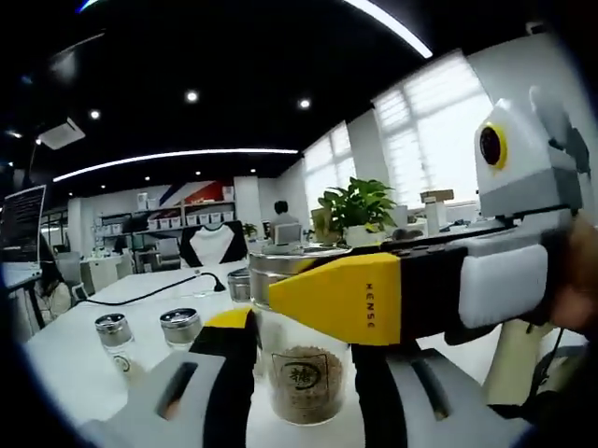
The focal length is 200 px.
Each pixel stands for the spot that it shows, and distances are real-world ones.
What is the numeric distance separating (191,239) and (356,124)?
2.878m

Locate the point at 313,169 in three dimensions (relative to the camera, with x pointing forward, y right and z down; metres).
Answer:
(4.169, 0.178, -1.154)

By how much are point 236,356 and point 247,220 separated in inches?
204.95

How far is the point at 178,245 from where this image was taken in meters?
3.869

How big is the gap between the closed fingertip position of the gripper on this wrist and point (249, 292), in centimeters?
7.0

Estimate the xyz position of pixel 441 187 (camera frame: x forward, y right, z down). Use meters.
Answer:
(1.827, 1.555, -0.403)

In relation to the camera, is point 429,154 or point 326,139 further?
point 326,139

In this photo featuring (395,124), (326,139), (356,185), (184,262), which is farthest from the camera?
(326,139)

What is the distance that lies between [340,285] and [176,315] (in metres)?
0.180

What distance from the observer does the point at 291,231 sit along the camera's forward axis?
266.3 cm

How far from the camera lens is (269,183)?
560.2 centimetres

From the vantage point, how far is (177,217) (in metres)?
4.218

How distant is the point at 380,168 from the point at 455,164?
3.684 ft

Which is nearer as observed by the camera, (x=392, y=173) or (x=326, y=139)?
(x=392, y=173)

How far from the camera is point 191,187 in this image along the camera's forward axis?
4.601 m

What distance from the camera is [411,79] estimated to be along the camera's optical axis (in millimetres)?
1791

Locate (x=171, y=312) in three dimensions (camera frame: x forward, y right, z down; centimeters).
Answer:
(15.1, -13.7, 9.2)

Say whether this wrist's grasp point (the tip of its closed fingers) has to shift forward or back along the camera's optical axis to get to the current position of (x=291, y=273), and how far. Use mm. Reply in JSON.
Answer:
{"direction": "back", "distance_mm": 47}

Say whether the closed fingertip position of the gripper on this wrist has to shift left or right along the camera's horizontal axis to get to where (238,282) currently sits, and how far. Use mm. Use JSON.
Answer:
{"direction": "left", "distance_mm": 61}

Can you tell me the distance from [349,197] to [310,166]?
139.84 inches

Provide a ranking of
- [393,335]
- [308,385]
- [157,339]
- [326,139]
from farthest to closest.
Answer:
[326,139]
[157,339]
[308,385]
[393,335]

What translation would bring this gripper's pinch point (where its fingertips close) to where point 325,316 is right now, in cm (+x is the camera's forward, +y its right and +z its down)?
(-6.9, 0.9, -2.1)

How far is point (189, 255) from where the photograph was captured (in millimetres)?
1098

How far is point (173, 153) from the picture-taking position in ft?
9.550

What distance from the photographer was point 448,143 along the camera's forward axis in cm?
163.5

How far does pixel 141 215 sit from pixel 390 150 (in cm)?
427.9

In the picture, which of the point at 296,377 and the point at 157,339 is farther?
the point at 157,339
